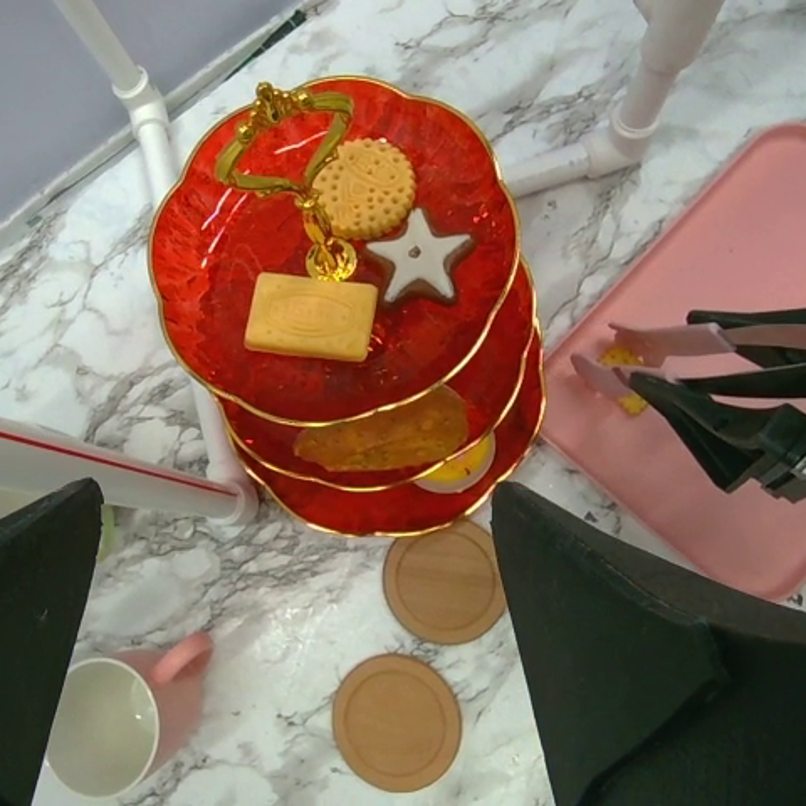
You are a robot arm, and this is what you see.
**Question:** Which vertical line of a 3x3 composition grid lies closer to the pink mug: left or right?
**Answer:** Left.

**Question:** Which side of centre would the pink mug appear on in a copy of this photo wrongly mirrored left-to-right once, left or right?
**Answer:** Right.

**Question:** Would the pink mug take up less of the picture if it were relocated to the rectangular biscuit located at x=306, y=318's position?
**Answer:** No.

